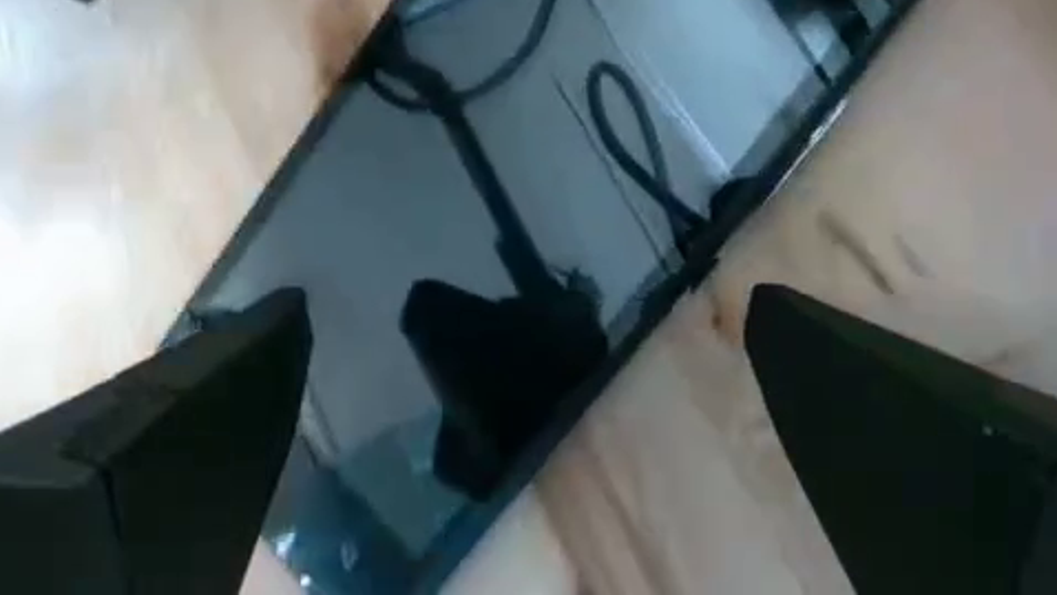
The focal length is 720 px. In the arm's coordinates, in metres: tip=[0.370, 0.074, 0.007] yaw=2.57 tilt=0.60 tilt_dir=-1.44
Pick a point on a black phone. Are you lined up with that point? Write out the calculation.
Black phone: at (542, 178)
Going straight down, the gripper lands at: (563, 316)
Gap right in the picture ≈ -0.002 m
Gap up in the picture ≈ 0.022 m
Picture right, in the arm's axes = (cos(yaw), sin(yaw)) = (cos(2.57), sin(2.57)) = (-0.841, 0.541)
Picture up, in the arm's axes = (-sin(yaw), cos(yaw)) = (-0.541, -0.841)
Move = gap right × picture right + gap up × picture up = -0.002 × (-0.841, 0.541) + 0.022 × (-0.541, -0.841) = (-0.010, -0.020) m
Target = tip + move = (0.370, 0.074) + (-0.010, -0.020) = (0.360, 0.054) m
Length of the move = √((-0.010)² + (-0.020)²) = 0.022 m
Lined up (within 0.02 m)? 0.022 ≥ 0.02, so no
